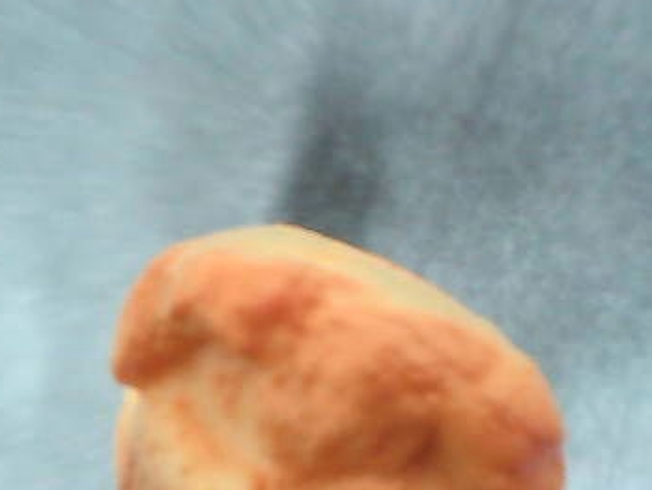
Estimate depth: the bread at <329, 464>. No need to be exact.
3 inches

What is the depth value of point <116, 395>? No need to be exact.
6 inches

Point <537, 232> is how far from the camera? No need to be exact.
6 inches

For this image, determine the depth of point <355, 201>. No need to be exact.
6 inches

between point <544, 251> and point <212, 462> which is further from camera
Point <544, 251>

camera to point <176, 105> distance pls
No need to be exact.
6 inches

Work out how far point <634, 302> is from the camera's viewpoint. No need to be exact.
6 inches

